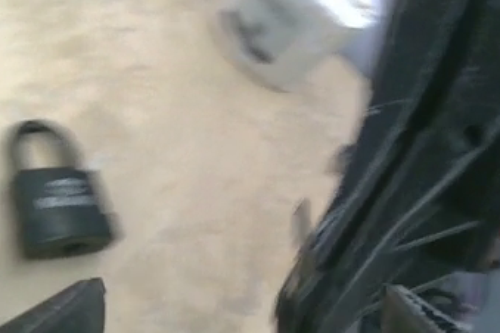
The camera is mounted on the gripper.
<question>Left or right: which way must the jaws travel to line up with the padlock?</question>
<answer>left</answer>
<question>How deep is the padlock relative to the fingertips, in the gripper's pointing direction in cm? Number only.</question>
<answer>12.9</answer>
